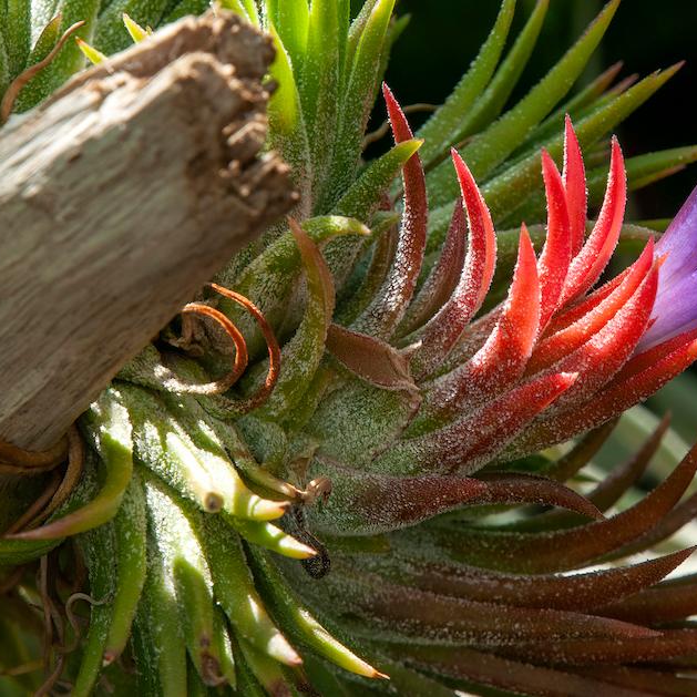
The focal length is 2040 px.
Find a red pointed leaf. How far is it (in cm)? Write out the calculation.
Pixel: (465, 615)
Endpoints: (325, 588), (654, 636)
Span in pixels = sqrt((654 - 325)**2 + (636 - 588)**2) = 332 px
True span ~ 3.7 cm
Distance from the camera = focal length * true span / span in pixels = 2040 * 3.7 / 332 = 22.7 cm
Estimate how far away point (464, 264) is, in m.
0.22
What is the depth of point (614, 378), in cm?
22.3
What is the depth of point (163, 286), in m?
0.19
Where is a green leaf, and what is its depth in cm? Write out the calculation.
Pixel: (528, 170)
Endpoints: (427, 244), (677, 68)
Span in pixels = sqrt((677 - 427)**2 + (244 - 68)**2) = 306 px
True span ~ 3.6 cm
Distance from the camera = focal length * true span / span in pixels = 2040 * 3.6 / 306 = 24.0 cm
